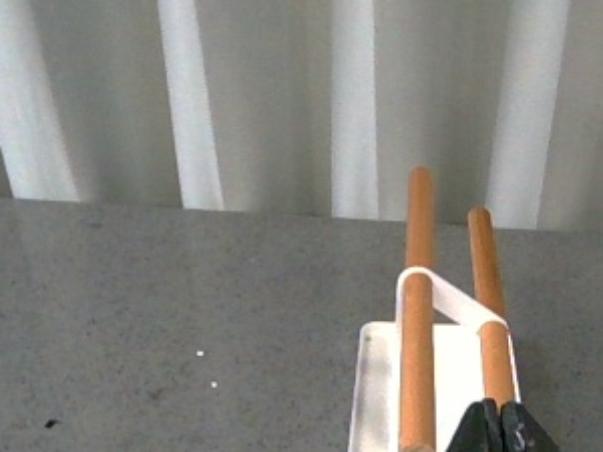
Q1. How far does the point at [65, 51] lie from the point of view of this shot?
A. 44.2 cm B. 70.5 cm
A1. B

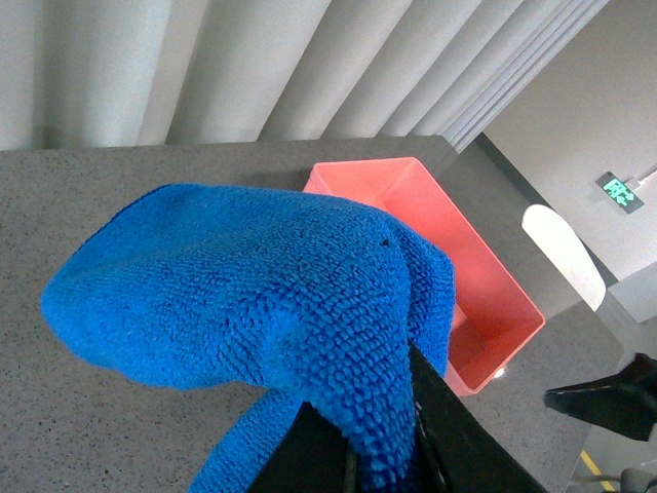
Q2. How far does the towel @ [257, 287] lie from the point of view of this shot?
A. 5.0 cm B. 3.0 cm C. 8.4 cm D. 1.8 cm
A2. C

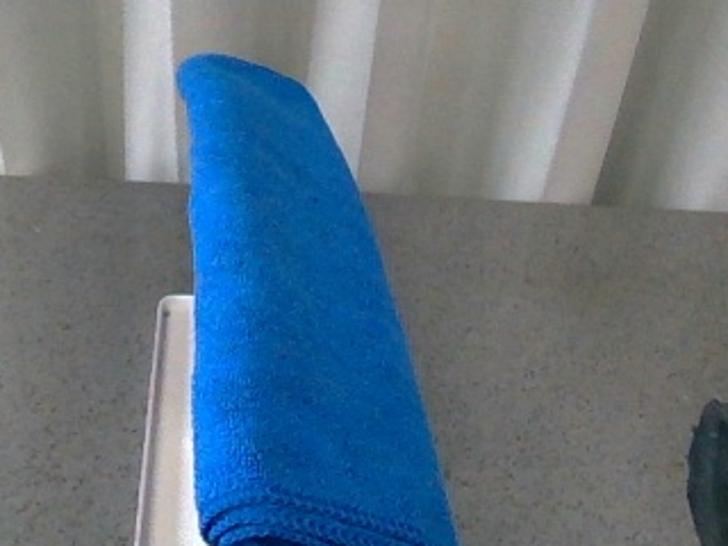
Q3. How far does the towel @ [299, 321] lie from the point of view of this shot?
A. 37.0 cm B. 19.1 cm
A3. A

